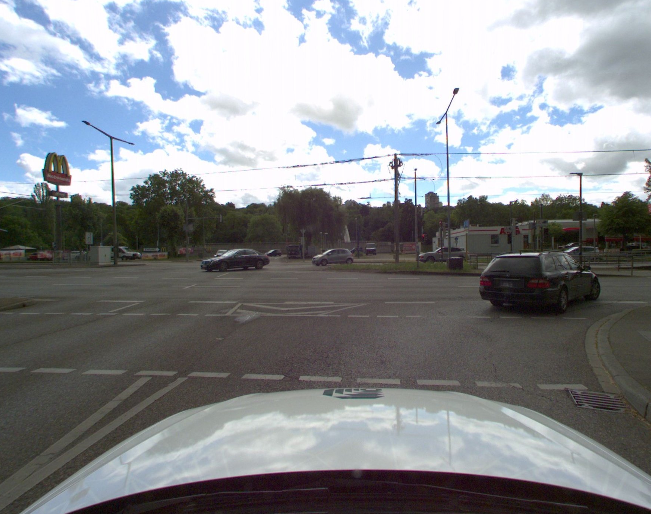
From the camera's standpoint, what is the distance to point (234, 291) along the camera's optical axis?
13.9 metres

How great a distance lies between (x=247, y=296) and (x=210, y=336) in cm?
567

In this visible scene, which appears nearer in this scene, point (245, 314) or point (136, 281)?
point (245, 314)

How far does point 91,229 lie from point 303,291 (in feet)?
166

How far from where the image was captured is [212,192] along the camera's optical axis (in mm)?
70013

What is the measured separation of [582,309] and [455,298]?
3.38 m

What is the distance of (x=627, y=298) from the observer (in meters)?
10.4

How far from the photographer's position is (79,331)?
24.6 feet

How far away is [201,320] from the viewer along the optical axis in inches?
330

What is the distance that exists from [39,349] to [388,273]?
1640 centimetres

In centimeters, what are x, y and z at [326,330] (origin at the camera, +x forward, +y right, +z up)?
(704, 4, -141)

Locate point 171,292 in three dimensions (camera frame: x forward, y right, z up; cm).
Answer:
(1376, -565, -131)

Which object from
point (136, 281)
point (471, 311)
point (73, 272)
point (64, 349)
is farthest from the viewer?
point (73, 272)

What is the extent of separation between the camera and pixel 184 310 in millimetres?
9836

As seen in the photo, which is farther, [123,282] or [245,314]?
[123,282]

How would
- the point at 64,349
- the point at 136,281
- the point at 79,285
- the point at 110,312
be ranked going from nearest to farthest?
the point at 64,349
the point at 110,312
the point at 79,285
the point at 136,281

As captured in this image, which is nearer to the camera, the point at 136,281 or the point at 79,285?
the point at 79,285

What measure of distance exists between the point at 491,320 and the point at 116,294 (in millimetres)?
12759

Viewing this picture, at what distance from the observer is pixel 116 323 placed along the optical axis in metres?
8.32

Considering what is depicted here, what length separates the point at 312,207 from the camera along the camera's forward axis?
68297 millimetres

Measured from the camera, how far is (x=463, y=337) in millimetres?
6328

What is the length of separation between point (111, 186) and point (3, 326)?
91.0 feet

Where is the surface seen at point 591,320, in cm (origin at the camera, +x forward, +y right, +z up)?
(747, 577, -137)
